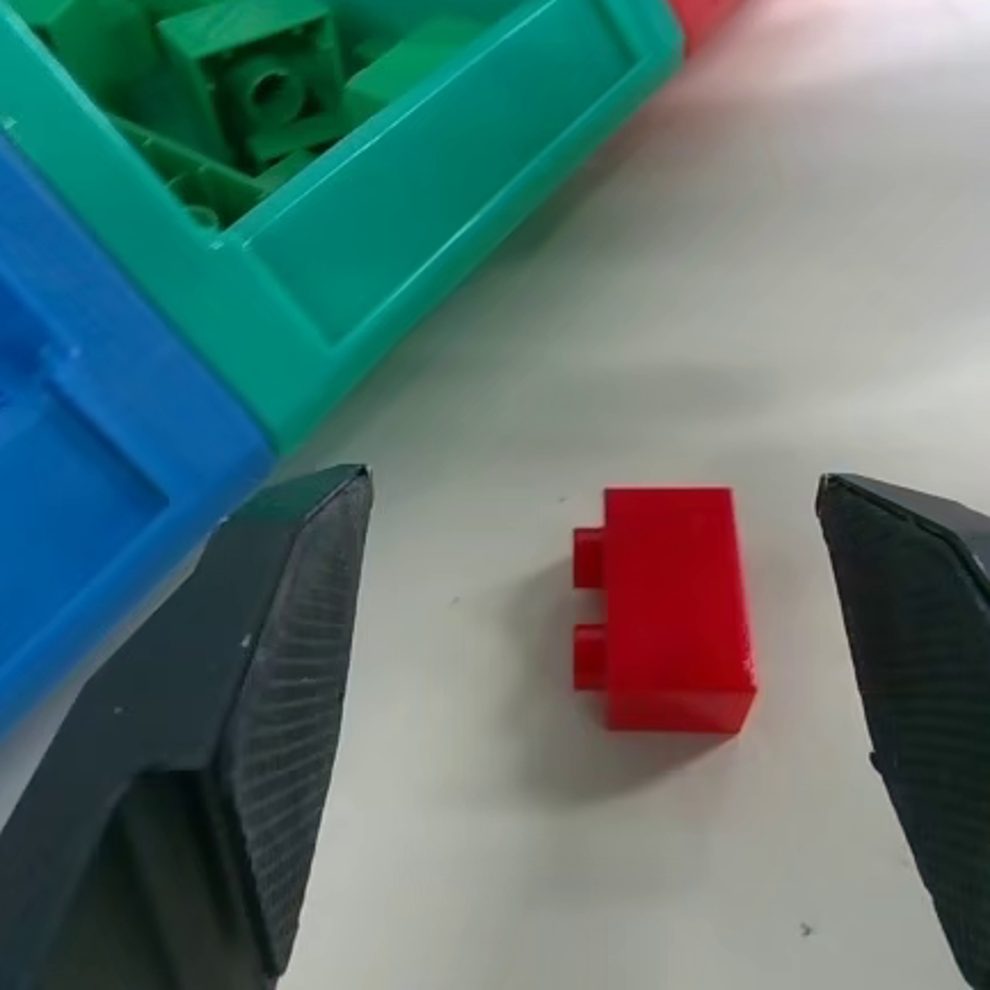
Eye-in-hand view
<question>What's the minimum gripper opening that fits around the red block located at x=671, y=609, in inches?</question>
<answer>Approximately 0.8 in.</answer>
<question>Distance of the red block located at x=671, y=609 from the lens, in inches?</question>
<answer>Approximately 4.9 in.</answer>
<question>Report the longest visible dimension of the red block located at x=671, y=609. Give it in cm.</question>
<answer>Approximately 3.5 cm.</answer>
